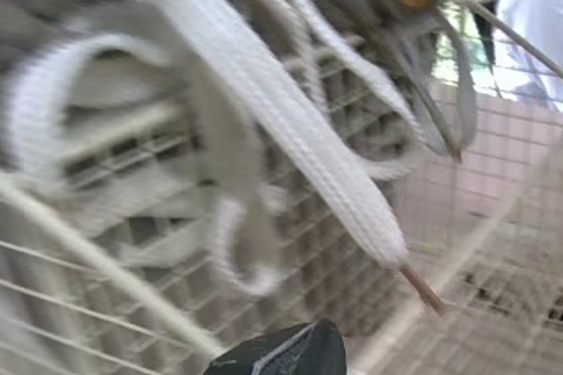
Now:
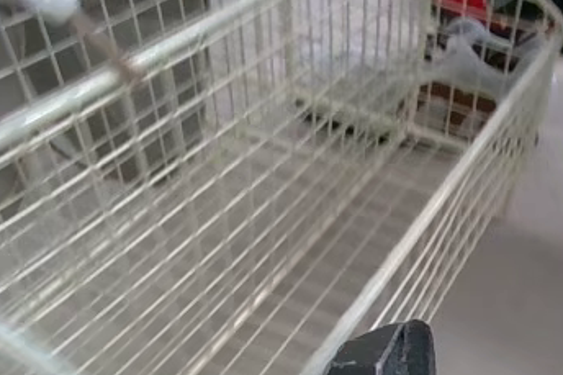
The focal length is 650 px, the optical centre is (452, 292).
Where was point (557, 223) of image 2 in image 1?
out of view
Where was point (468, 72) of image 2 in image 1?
out of view
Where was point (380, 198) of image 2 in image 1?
out of view
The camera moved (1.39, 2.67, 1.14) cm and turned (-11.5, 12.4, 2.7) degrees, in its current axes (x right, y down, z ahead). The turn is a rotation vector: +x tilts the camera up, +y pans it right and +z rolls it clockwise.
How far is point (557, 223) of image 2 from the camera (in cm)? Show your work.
Match in image 1: out of view, so can't triangulate
Depth ≈ 36.0 cm
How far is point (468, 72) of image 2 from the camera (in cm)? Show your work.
Match in image 1: out of view, so can't triangulate
Depth ≈ 35.9 cm
